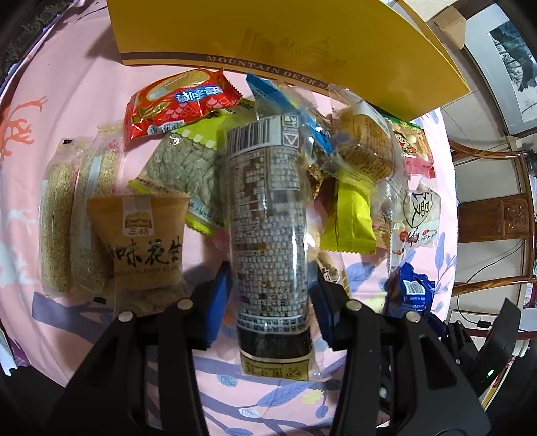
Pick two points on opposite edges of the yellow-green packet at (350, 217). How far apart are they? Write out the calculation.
Actual size ≈ 4.2 cm
Endpoints: (347, 252), (353, 185)
Size in the image = √((353 − 347)² + (252 − 185)²) = 67 px
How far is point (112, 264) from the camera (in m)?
0.097
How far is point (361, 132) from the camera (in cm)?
10.6
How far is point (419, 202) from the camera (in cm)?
13.7
